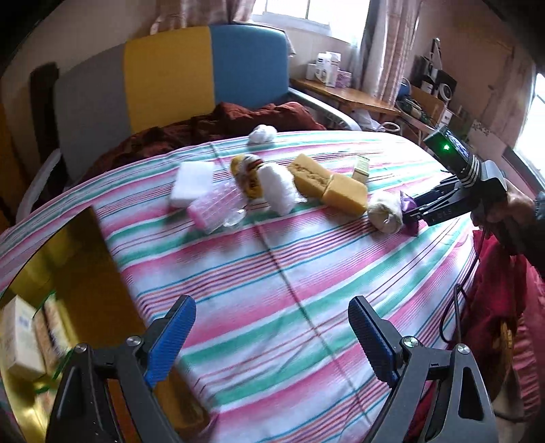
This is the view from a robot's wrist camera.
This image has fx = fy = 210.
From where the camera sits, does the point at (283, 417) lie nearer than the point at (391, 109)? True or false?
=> True
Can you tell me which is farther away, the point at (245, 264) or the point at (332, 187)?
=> The point at (332, 187)
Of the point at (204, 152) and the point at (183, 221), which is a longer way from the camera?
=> The point at (204, 152)
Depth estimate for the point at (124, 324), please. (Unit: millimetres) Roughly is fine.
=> 166 millimetres
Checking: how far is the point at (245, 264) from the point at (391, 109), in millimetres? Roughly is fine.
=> 1336 millimetres
